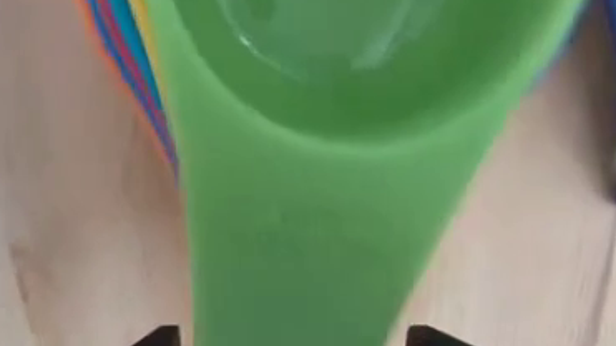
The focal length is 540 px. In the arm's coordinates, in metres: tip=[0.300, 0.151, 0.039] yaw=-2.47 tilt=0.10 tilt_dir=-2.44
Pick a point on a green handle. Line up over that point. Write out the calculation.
Green handle: pixel (279, 306)
Where the gripper would land: (303, 343)
Offset right in the image ≈ -0.006 m
Offset up in the image ≈ 0.014 m
Image right, in the arm's axes = (cos(yaw), sin(yaw)) = (cos(-2.47), sin(-2.47)) = (-0.783, -0.622)
Image up, in the arm's axes = (-sin(yaw), cos(yaw)) = (0.622, -0.783)
Move = offset right × image right + offset up × image up = -0.006 × (-0.783, -0.622) + 0.014 × (0.622, -0.783) = (0.013, -0.007) m
New position = tip + move = (0.300, 0.151) + (0.013, -0.007) = (0.313, 0.144) m
Distance to move = √(0.013² + (-0.007)²) = 0.015 m
Already lined up (within 0.02 m)? 0.015 < 0.02, so yes
